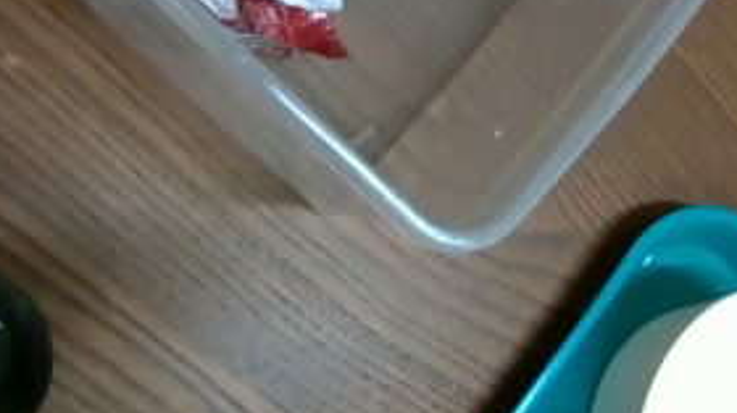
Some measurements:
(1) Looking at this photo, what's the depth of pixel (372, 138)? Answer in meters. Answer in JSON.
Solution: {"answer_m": 0.296}
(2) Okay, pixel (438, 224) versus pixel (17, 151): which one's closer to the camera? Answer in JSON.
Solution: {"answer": "pixel (438, 224)"}
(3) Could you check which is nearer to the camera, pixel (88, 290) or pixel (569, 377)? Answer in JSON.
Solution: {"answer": "pixel (88, 290)"}
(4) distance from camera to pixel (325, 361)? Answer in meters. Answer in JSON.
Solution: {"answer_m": 0.286}
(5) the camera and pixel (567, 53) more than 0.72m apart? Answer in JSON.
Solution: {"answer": false}
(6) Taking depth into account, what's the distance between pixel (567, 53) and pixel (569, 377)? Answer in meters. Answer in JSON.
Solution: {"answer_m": 0.122}
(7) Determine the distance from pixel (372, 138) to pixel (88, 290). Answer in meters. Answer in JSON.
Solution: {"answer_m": 0.104}
